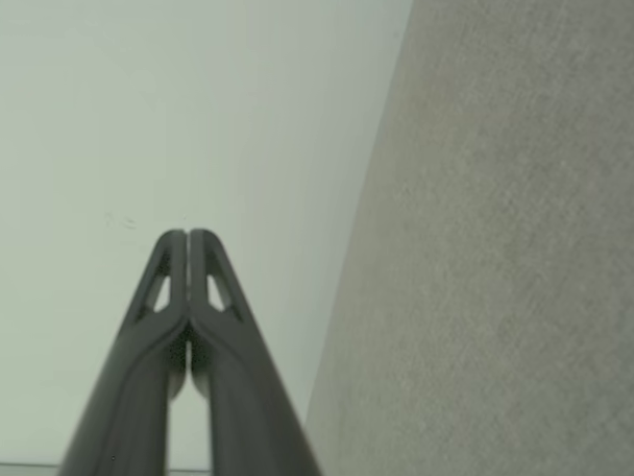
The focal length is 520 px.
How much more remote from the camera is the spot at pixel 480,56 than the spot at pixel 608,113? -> 7.1 cm, approximately.
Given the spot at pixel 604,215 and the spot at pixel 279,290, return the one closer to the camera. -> The spot at pixel 604,215, it seems.
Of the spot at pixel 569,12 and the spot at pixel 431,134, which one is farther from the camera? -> I think the spot at pixel 431,134.
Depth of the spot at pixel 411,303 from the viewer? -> Roughly 33.0 cm from the viewpoint.
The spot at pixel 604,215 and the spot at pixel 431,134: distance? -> 13.2 cm
